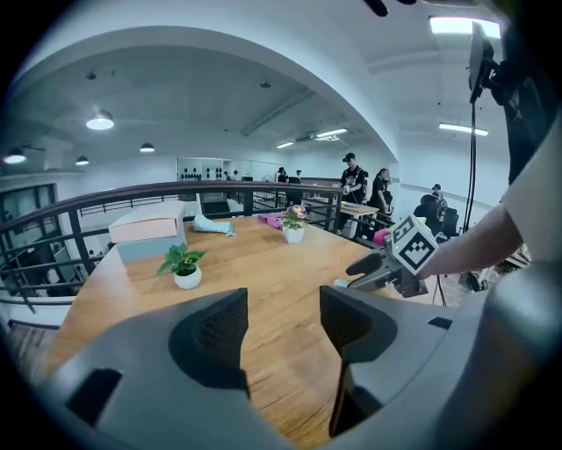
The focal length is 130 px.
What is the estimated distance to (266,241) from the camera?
538mm

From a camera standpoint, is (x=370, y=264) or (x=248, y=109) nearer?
(x=370, y=264)

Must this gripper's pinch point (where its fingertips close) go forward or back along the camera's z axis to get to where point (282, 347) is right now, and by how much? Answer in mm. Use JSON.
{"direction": "forward", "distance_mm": 54}

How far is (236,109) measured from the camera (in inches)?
128.57

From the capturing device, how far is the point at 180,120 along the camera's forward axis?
10.893ft

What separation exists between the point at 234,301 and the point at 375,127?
2957mm

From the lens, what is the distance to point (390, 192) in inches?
142.20

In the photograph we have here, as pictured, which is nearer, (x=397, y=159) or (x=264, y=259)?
(x=264, y=259)

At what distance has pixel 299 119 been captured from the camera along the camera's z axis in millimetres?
3769

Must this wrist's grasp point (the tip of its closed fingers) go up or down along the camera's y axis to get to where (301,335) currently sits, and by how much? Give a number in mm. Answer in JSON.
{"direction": "down", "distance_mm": 136}

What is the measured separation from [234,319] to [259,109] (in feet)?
16.29

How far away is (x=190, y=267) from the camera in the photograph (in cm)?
25.1

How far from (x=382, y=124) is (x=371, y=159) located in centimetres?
220.6

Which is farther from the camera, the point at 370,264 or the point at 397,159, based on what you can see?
the point at 397,159

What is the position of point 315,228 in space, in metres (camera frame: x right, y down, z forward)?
(0.195, 0.023, 0.762)

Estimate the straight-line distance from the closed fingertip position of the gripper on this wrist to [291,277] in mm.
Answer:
244

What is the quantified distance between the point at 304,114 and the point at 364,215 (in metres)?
3.77

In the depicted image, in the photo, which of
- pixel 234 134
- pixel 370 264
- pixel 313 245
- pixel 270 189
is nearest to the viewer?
pixel 370 264

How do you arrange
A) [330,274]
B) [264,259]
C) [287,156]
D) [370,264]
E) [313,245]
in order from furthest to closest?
[287,156], [313,245], [264,259], [330,274], [370,264]

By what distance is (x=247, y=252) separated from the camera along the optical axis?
436 millimetres

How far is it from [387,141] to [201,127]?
604.7cm

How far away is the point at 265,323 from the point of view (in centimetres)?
20.3

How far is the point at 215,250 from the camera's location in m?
0.43

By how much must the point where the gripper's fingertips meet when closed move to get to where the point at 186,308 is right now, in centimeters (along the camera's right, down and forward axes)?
(-5.7, -1.0, -5.7)

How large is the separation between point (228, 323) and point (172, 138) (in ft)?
20.79

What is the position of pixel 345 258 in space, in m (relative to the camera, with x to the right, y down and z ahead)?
(0.227, 0.125, 0.442)

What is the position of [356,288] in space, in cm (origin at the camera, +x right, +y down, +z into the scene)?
(15.6, 13.5, 23.9)
